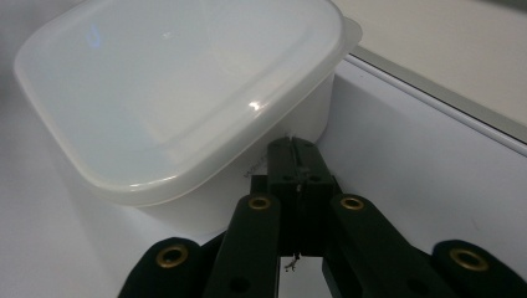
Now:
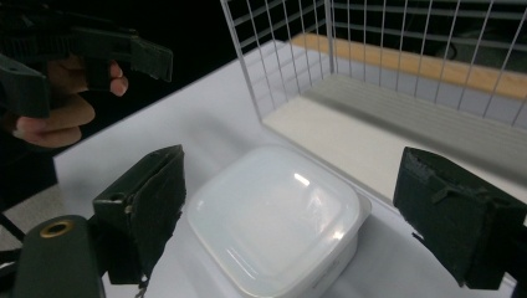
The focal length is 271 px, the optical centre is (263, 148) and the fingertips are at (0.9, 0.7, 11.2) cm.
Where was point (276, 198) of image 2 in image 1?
[181, 23]
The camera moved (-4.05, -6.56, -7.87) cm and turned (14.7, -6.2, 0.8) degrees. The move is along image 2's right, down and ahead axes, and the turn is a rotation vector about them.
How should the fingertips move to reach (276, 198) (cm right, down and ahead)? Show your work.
Same point in image 1: (181, 23)
Lens distortion: small
Corrected for the turn = (181, 23) rotated by (-14.7, 6.2, -0.8) degrees = (216, 103)
Shift in y = 103 - 198 = -95 px
Pixels from centre = 103 - 148 = -45 px
Depth = (focal length * move down - pixels from centre * move ahead) / shift = (271 * (-6.56) - (-45) * (-7.87)) / (-95) = (-1777.76 - 354.15) / (-95) = -2131.91 / (-95) = 22.4 cm
Right of the camera = (x - centre x) * depth / focal length = (276 - 263) * 22.4 / 271 = 1.1 cm
Down from the camera = (y - centre y) * depth / focal length = (198 - 148) * 22.4 / 271 = 4.1 cm
From the fingertips = (right, down, depth) - fingertips = (1.1, 4.1, 22.4) - (0.9, 0.7, 11.2) = (0.2, 3.4, 11.2) cm
Between the fingers? no
